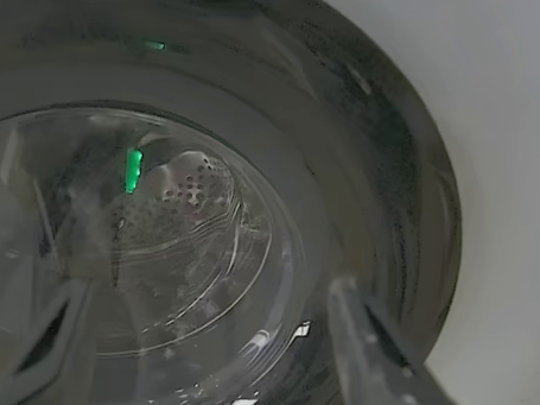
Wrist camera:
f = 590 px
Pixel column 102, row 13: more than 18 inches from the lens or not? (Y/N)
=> N
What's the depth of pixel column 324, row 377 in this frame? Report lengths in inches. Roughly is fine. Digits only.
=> 18
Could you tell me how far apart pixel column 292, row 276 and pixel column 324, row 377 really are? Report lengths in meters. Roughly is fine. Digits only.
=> 0.09
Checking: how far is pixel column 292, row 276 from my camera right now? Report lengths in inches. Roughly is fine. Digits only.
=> 17
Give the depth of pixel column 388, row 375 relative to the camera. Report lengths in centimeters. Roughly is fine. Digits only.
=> 9
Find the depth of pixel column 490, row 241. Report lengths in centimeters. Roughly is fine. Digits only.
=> 47
